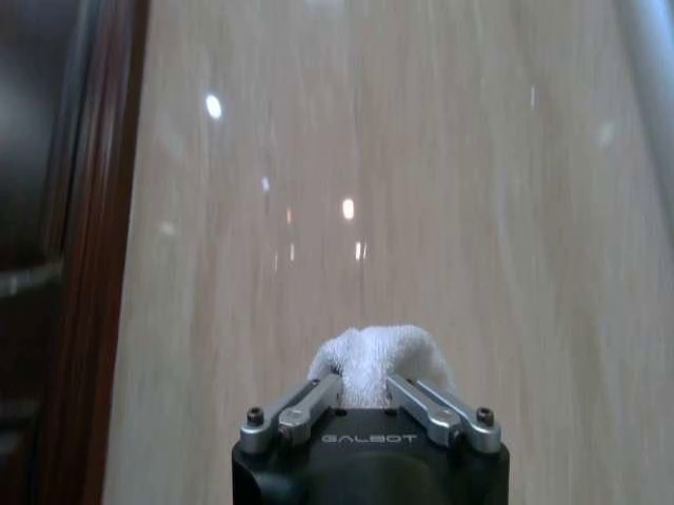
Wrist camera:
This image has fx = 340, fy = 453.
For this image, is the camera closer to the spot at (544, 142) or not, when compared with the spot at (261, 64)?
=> Yes
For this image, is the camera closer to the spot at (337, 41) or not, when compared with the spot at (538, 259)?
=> No
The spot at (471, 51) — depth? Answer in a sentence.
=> Its depth is about 0.34 meters.
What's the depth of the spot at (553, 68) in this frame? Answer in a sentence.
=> The depth is 0.32 meters.
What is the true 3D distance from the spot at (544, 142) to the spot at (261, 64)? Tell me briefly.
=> About 0.29 meters, straight-line.
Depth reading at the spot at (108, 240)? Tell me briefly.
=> Maybe 0.33 meters.
